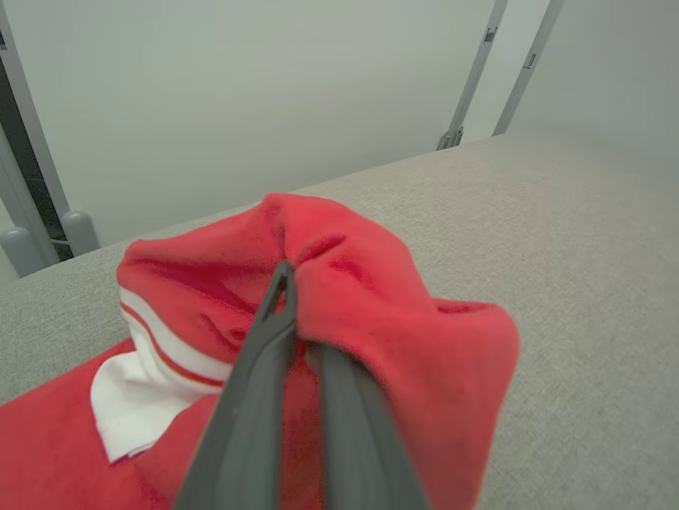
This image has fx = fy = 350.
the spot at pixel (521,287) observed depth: 313 millimeters
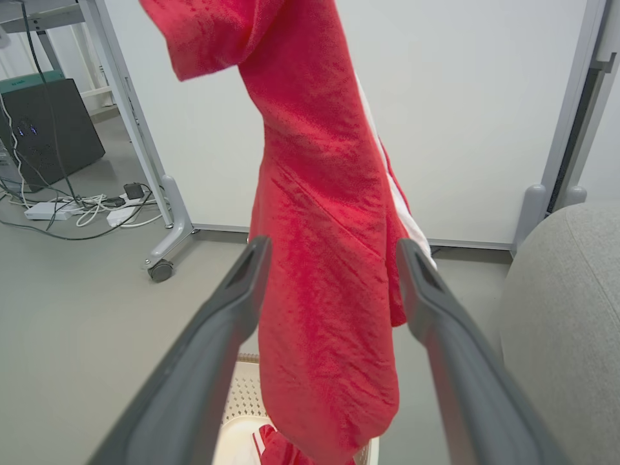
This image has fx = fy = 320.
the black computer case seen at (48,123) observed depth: 1619 millimeters
